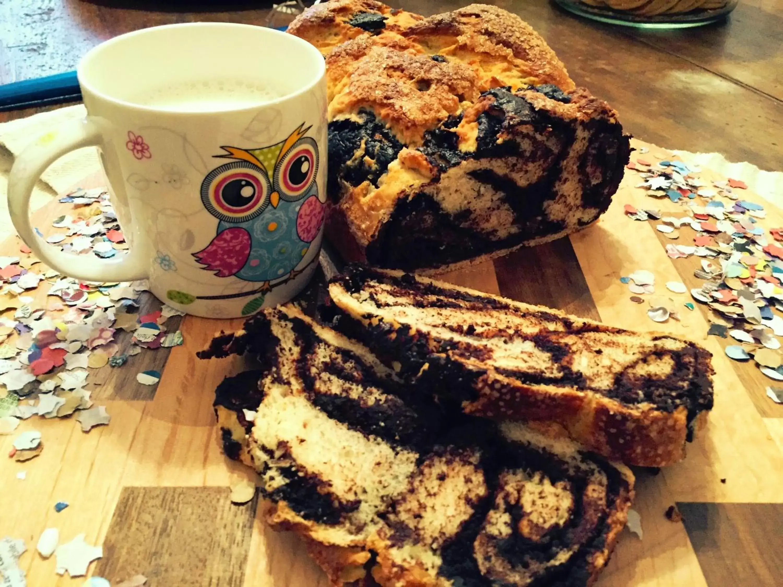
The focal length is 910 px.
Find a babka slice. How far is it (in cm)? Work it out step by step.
Pixel: (532, 362)
Edge pixels: (332, 300), (705, 419)
Apparent size = sqrt((705 - 332)^2 + (419 - 300)^2) = 392 px
Real size ≈ 12.3 cm
Depth = focal length * real size / apparent size = 910 * 12.3 / 392 = 28.6 cm
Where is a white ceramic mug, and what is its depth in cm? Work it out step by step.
Pixel: (199, 163)
Edge pixels: (194, 25), (203, 314)
Apparent size = sqrt((203 - 194)^2 + (314 - 25)^2) = 289 px
Real size ≈ 9.4 cm
Depth = focal length * real size / apparent size = 910 * 9.4 / 289 = 29.6 cm
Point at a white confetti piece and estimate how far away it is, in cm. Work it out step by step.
Pixel: (76, 556)
Edge pixels: (55, 570), (99, 546)
Apparent size = sqrt((99 - 55)^2 + (570 - 546)^2) = 50 px
Real size ≈ 1.4 cm
Depth = focal length * real size / apparent size = 910 * 1.4 / 50 = 25.5 cm
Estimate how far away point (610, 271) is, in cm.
36.3
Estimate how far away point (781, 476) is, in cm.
28.4
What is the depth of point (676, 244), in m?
0.377
